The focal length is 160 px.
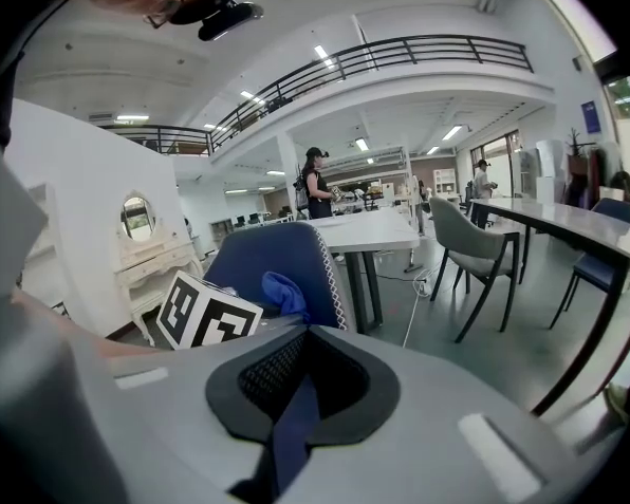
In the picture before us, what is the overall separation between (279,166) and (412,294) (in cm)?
566.9

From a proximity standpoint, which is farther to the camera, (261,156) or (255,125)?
(261,156)

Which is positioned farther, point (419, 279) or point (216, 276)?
point (419, 279)

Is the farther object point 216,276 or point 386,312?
point 386,312

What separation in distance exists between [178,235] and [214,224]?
3.496 meters

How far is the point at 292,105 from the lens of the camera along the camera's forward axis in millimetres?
2276

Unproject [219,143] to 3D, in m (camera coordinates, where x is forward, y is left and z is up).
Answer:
(3.602, 2.679, 3.091)

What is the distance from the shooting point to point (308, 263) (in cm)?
26.2

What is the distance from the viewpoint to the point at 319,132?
3.412 metres

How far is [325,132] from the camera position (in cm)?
346.0

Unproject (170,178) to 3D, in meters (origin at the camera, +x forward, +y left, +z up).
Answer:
(1.710, 2.075, 1.079)

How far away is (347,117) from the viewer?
280.9 cm

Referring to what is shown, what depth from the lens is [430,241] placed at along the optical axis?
7.485 feet

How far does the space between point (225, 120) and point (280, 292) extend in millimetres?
4991

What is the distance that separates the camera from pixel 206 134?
10.994 feet

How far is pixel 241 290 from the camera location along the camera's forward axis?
12.38 inches

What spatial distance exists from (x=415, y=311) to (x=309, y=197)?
4.887 feet

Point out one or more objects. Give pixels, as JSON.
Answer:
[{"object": "grey chair", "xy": [471, 245]}, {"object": "white table", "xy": [371, 231]}]
